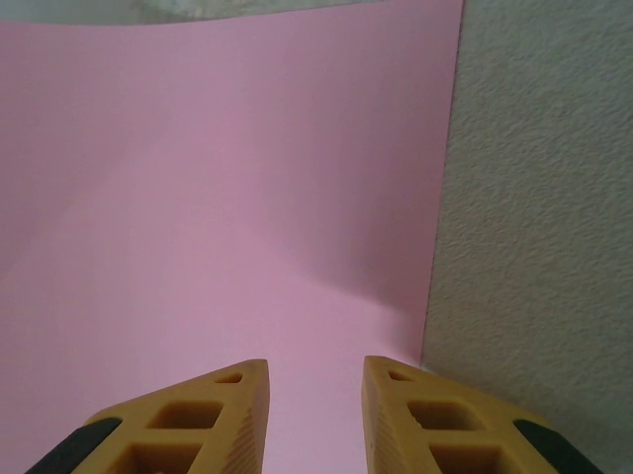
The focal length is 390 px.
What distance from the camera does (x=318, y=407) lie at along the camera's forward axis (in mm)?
135

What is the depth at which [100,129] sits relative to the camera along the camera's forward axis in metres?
0.183

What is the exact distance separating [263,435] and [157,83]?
0.116m

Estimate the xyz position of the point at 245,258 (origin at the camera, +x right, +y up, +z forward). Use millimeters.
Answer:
(-24, -8, 134)

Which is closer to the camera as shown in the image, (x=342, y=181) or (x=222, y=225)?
(x=342, y=181)

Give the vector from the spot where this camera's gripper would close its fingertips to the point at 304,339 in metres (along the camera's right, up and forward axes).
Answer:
(-0.004, 0.000, 0.033)

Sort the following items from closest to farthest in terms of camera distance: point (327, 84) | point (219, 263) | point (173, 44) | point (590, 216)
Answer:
point (590, 216) → point (327, 84) → point (173, 44) → point (219, 263)

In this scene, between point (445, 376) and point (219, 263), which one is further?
point (219, 263)

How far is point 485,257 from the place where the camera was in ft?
0.245

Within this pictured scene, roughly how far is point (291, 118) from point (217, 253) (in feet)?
0.229

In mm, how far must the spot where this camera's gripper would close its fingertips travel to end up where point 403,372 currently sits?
22

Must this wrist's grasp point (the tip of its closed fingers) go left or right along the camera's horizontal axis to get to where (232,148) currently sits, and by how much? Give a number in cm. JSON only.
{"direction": "left", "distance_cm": 2.5}

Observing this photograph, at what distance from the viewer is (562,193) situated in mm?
62

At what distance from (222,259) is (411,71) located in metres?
0.100

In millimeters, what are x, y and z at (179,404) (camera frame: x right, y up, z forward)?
(-25, -31, 72)

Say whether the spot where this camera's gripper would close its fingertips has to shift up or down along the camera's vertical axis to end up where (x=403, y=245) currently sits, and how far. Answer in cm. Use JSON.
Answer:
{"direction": "up", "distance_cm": 3.2}

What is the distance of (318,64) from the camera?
8.6 cm

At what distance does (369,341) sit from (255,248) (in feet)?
0.155

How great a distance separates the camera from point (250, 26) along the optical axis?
95mm

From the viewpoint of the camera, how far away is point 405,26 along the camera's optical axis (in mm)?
70

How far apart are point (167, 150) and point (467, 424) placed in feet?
0.426

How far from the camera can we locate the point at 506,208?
6.9cm

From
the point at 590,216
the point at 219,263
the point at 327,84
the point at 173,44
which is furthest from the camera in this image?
the point at 219,263

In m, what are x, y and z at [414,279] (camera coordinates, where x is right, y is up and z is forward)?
(0.023, -0.010, 0.088)

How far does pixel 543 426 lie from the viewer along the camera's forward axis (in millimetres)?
62
